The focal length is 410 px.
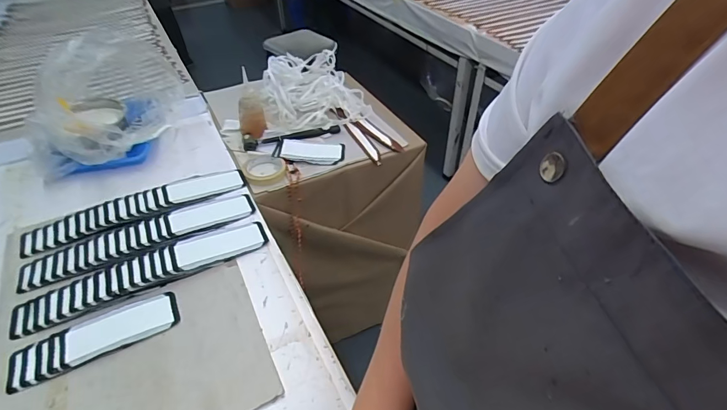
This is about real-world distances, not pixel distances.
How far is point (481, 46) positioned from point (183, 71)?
1.041 meters

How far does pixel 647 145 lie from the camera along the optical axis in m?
0.169

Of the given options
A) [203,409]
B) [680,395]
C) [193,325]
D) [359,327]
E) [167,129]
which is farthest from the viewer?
[359,327]

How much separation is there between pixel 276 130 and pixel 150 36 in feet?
2.797

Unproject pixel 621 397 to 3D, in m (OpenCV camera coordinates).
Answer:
(0.100, 0.074, 0.159)

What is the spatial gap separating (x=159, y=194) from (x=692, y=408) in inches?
34.63

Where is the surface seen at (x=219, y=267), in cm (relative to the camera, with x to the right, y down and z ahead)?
(-25.1, 10.9, 71.5)

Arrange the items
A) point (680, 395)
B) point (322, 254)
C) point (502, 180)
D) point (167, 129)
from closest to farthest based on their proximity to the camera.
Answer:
point (680, 395)
point (502, 180)
point (167, 129)
point (322, 254)

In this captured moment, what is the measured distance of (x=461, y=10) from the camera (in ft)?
5.687

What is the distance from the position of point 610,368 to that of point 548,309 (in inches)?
1.49

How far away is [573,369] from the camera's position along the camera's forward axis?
17.8 centimetres

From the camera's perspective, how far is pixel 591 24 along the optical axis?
0.688ft

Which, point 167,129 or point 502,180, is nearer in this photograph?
point 502,180

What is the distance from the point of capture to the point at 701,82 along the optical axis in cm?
16.1

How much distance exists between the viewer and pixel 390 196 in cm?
104.9

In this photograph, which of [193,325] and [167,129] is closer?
[193,325]

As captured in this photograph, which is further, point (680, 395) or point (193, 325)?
point (193, 325)

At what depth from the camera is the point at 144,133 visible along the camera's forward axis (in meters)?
0.895

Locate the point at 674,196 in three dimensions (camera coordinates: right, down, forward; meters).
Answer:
(0.116, -0.003, 0.154)

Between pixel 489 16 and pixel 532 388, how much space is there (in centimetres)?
174.0

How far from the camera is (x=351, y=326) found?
134.6cm

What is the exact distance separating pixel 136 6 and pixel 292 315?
1935mm

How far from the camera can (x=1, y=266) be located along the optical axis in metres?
0.730
